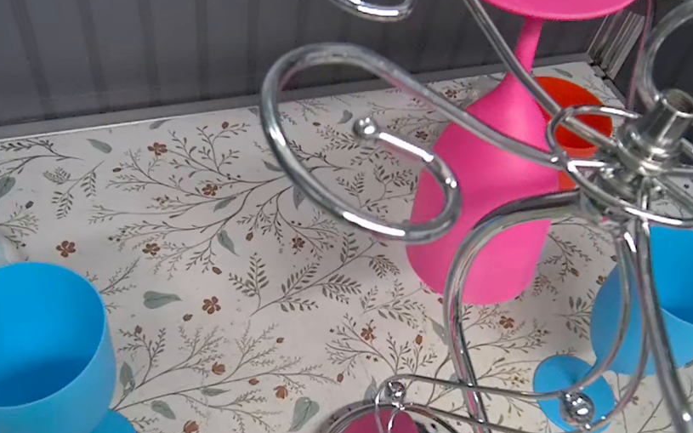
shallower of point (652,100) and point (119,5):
Point (652,100).
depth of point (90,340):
333 mm.
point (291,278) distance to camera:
538 mm.
